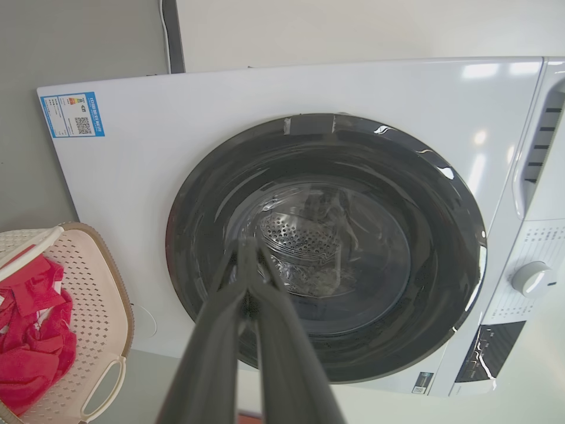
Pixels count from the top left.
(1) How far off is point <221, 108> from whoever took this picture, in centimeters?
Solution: Roughly 44.7 centimeters from the viewpoint.
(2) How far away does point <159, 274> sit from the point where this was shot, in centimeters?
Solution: The depth is 60.4 centimeters.
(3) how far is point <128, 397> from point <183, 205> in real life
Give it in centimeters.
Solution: Somewhere around 72.6 centimeters.
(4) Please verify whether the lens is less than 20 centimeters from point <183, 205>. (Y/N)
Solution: N.
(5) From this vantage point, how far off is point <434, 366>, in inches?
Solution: Roughly 21.4 inches from the viewpoint.
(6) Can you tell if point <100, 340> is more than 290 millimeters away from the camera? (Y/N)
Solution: Y.
